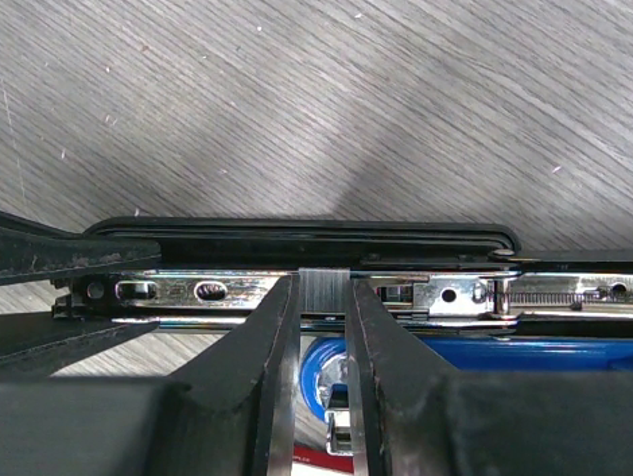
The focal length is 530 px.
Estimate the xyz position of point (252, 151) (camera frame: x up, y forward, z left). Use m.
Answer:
(0.030, 0.182, 0.022)

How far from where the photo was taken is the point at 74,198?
197mm

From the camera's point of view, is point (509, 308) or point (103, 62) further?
point (103, 62)

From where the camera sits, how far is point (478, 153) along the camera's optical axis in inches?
6.67

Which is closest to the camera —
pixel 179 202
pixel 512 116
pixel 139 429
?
pixel 139 429

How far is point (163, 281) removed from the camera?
0.16 metres

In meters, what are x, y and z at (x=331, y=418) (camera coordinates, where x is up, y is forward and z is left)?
(-0.058, 0.172, -0.005)

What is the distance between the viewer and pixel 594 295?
0.486ft

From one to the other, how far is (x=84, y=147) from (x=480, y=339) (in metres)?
0.15

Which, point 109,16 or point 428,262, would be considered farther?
point 109,16

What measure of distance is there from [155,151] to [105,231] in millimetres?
33

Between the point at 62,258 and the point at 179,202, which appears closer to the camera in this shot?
the point at 62,258

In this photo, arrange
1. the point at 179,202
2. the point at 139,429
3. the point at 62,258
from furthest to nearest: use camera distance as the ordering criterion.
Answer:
the point at 179,202
the point at 62,258
the point at 139,429

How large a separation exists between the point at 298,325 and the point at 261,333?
27 millimetres

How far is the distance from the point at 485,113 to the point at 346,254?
0.207ft

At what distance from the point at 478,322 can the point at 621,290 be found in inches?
1.61

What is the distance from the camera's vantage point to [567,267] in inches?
6.00

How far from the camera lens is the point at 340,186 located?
0.589 feet

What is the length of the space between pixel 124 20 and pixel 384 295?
0.420ft

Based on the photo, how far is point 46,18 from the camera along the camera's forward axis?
18.6 centimetres

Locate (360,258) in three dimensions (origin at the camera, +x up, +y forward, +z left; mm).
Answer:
(-6, 170, -14)

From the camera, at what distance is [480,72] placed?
0.539 feet

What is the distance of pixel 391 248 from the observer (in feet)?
0.56
